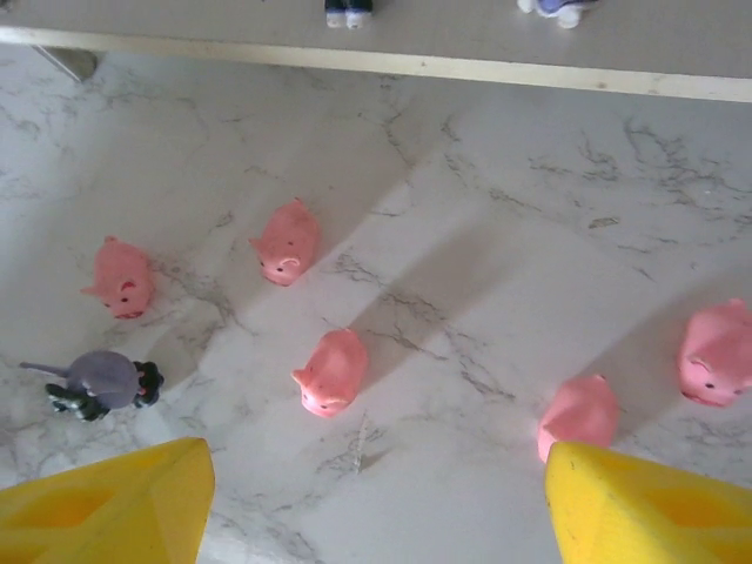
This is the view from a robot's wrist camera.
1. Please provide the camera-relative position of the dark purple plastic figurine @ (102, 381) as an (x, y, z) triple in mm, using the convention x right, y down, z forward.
[-139, 49, 234]
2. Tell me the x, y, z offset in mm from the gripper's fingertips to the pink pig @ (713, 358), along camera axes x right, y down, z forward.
[149, -4, 110]
